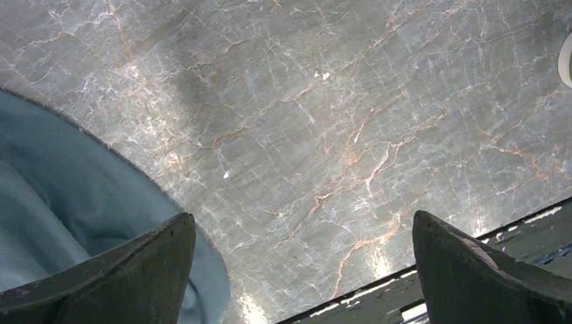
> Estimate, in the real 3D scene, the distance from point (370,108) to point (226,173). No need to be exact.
Approximately 13 centimeters
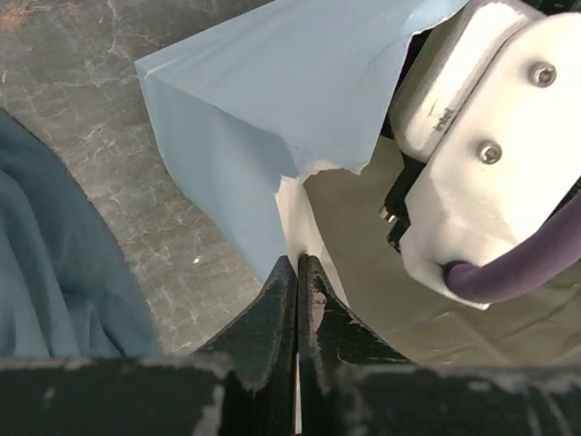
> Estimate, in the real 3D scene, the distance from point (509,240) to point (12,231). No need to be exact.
Approximately 24 centimeters
